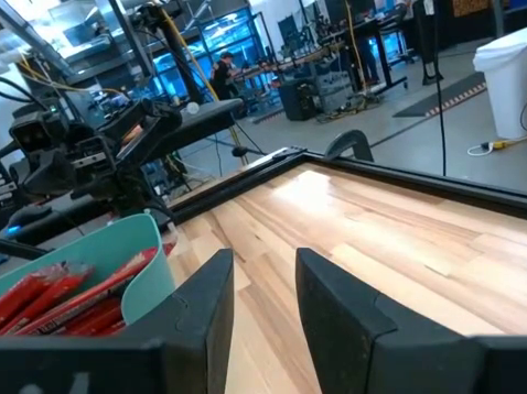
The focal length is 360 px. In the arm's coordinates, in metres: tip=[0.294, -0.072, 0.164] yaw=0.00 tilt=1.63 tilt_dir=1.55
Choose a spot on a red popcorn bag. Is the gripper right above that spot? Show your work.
Red popcorn bag: pixel (68, 282)
Going straight down, the gripper lands: below the picture
Offset right in the picture ≈ -0.208 m
Offset up in the picture ≈ 0.206 m
Picture right, in the arm's axes = (cos(yaw), sin(yaw)) = (cos(0.00), sin(0.00)) = (1.000, 0.000)
Picture up, in the arm's axes = (-sin(yaw), cos(yaw)) = (0.000, 1.000)
Move = offset right * picture right + offset up * picture up = -0.208 * (1.000, 0.000) + 0.206 * (0.000, 1.000) = (-0.208, 0.206) m
Goal = tip + move = (0.294, -0.072) + (-0.208, 0.206) = (0.086, 0.134) m
Length of the move = sqrt((-0.208)^2 + 0.206^2) = 0.293 m
Lined up (within 0.02 m)? 0.293 >= 0.02, so no
